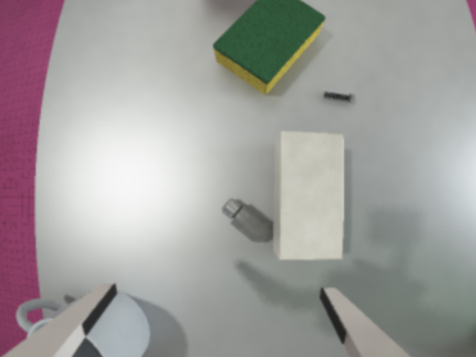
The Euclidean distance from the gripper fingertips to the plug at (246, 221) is 11.9 centimetres.
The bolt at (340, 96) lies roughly 22.1 centimetres from the fingertips.
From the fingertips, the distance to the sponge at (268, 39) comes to 21.8 centimetres.
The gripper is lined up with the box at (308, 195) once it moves 6.3 centimetres right and 3.1 centimetres up.
